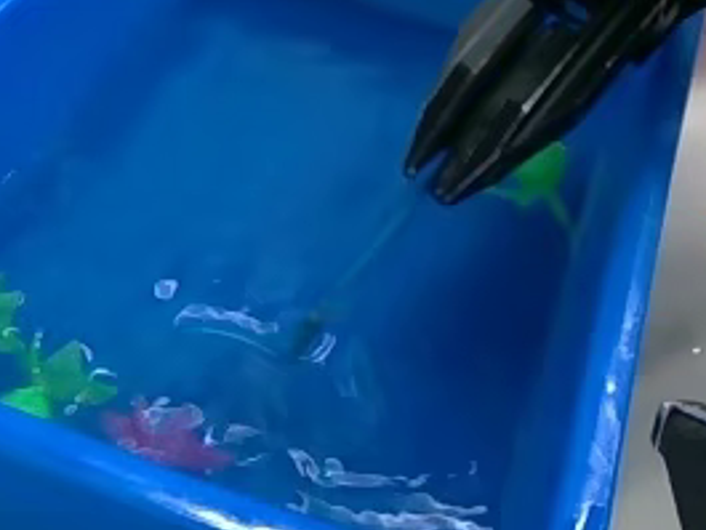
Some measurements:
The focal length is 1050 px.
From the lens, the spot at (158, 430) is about twenty-six centimetres away.
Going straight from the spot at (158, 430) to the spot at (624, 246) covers twelve centimetres.
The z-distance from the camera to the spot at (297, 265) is thirty-one centimetres.
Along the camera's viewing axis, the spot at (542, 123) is twenty-seven centimetres out.
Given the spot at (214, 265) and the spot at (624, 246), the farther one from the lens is the spot at (214, 265).
